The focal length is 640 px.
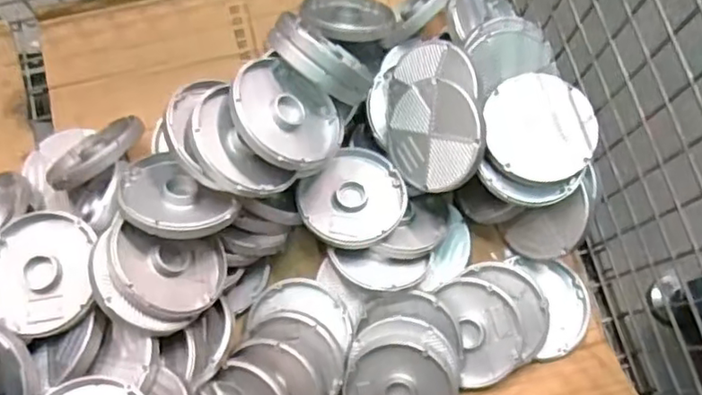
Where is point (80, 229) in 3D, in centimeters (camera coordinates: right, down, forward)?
(-31.2, 3.7, 73.4)

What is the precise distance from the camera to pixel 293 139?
2.400ft

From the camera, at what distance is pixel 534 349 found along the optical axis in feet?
2.69

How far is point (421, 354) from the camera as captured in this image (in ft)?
2.56

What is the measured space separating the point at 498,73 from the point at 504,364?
1.216 ft

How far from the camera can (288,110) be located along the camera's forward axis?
2.444ft

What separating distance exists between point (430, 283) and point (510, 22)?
356 millimetres

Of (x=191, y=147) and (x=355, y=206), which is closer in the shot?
(x=191, y=147)

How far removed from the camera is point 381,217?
2.673 ft

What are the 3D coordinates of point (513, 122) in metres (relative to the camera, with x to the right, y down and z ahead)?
(0.198, -0.092, 0.778)

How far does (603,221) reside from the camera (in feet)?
2.73

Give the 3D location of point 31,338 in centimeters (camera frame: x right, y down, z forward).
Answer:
(-35.5, 15.7, 70.9)

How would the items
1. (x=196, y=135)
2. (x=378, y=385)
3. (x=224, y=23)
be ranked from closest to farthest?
(x=196, y=135), (x=378, y=385), (x=224, y=23)

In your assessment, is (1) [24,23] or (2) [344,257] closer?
(2) [344,257]

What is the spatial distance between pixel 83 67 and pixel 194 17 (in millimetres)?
184

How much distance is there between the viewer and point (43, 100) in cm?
96.4

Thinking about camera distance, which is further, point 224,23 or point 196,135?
point 224,23

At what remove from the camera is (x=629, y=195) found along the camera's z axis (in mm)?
753

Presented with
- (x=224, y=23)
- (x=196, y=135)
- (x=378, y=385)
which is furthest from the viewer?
(x=224, y=23)

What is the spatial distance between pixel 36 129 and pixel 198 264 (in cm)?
38.1

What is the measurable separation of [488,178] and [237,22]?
1.536 ft

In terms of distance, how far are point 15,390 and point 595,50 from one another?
0.75 m

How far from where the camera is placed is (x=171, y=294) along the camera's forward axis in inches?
28.19
